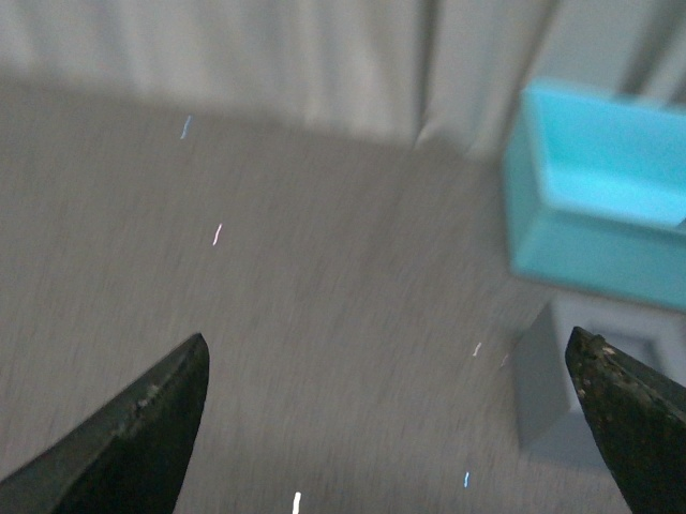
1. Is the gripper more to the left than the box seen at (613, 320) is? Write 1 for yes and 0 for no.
1
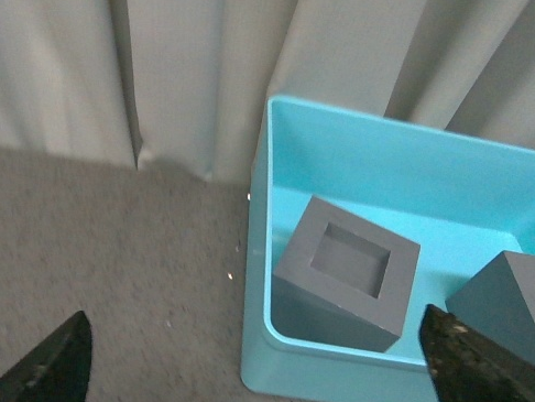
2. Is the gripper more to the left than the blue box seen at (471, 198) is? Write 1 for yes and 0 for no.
1
